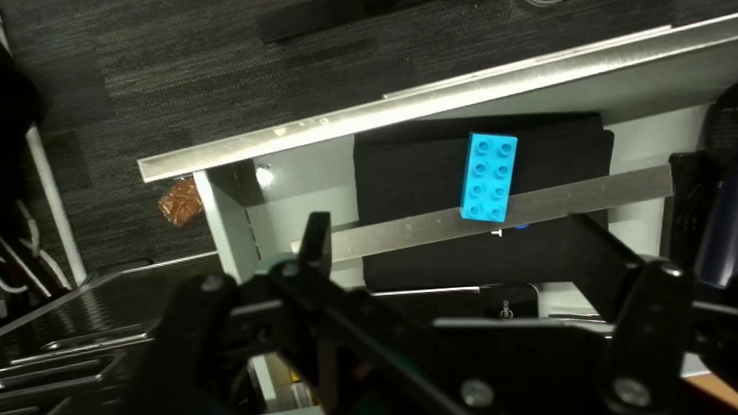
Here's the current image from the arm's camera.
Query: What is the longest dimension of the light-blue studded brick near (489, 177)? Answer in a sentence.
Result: In the real world, the longest dimension of the light-blue studded brick near (489, 177) is about 6.6 cm.
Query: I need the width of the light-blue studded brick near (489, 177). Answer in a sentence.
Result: The width across the light-blue studded brick near (489, 177) works out to 3.5 cm.
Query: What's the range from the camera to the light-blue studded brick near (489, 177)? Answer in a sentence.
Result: The light-blue studded brick near (489, 177) has a depth from the camera of 31.8 cm.
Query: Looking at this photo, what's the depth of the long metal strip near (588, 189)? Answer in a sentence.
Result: Measured from the camera, the long metal strip near (588, 189) is 34.1 cm away.
